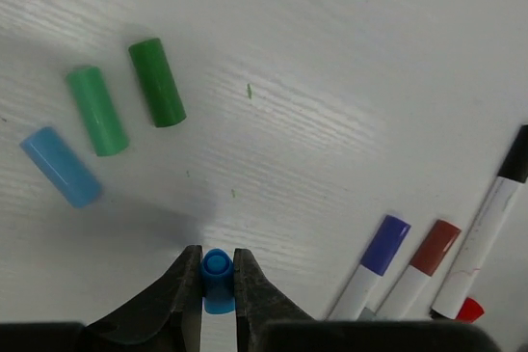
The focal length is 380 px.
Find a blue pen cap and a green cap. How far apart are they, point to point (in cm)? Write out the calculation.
Blue pen cap: at (217, 265), depth ≈ 13.2 cm
Green cap: at (87, 83), depth ≈ 12.8 cm
Difference in the image plane ≈ 7.7 cm
Depth difference = 13.2 - 12.8 = 0.4 cm
Distance = √(difference in the image plane² + depth difference²) = √(7.7² + 0.4²) = 7.7 cm
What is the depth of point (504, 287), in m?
0.24
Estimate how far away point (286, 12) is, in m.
0.15
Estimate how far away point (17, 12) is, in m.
0.12
